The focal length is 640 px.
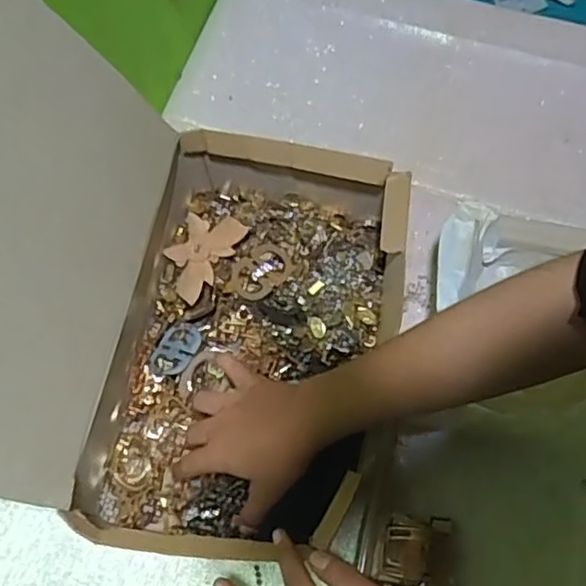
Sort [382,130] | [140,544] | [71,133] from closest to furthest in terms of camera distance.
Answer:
[140,544]
[71,133]
[382,130]

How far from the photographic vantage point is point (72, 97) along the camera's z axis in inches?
18.74

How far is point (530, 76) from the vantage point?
680 mm

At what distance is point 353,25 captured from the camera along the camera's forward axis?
0.716 m

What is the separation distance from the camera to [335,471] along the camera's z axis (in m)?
0.495

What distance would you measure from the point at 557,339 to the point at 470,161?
325 mm

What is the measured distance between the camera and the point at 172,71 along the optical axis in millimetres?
717

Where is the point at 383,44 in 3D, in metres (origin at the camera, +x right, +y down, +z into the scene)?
(0.101, -0.265, 0.706)

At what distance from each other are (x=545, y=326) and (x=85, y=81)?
360 mm

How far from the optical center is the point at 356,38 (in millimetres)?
713

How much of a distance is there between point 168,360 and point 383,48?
16.09 inches

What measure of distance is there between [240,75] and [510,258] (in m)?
0.345

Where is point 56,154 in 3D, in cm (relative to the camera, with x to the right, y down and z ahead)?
(-16.4, -9.5, 47.1)

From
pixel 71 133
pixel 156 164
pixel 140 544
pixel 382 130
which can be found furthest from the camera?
pixel 382 130

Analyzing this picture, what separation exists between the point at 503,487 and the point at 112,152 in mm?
417

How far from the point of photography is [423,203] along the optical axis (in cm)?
64.1

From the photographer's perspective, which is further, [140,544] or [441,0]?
[441,0]

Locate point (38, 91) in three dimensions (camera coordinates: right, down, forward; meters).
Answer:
(-0.170, -0.134, 0.456)

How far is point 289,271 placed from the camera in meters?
0.562

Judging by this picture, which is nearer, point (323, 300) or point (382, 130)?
point (323, 300)

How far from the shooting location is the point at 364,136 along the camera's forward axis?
2.211 feet

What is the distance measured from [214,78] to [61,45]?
9.91 inches

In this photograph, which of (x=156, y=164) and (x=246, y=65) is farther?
(x=246, y=65)
